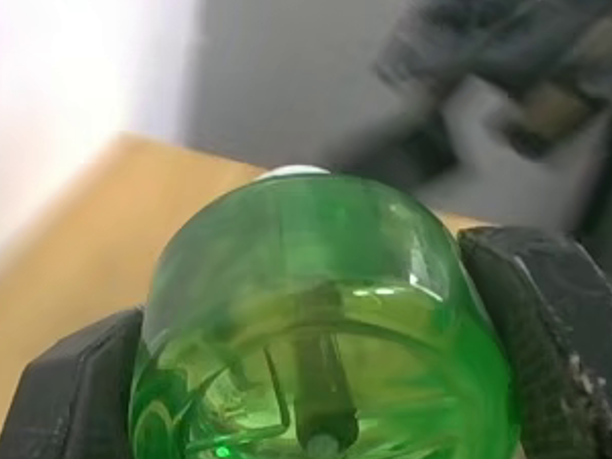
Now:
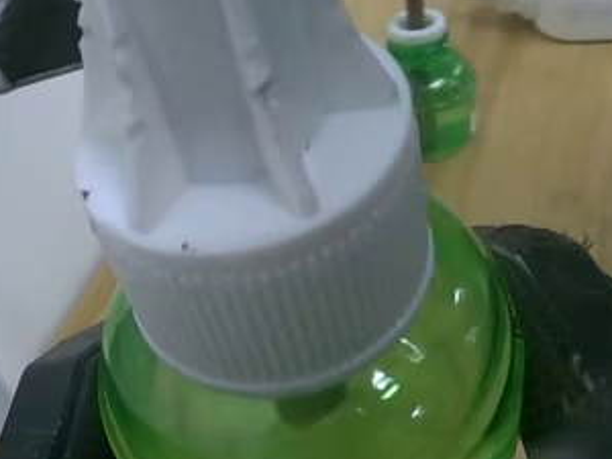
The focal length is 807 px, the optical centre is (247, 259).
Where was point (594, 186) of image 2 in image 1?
hidden
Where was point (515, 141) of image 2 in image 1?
hidden
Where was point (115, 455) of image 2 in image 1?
on the gripper
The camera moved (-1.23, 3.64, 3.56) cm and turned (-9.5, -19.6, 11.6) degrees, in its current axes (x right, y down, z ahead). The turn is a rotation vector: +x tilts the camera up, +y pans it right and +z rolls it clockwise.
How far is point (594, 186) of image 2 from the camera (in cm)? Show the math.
Match in image 1: hidden, so can't triangulate
Estimated depth ≈ 29.8 cm
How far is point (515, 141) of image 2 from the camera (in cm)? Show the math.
Match in image 1: hidden, so can't triangulate
Estimated depth ≈ 31.4 cm
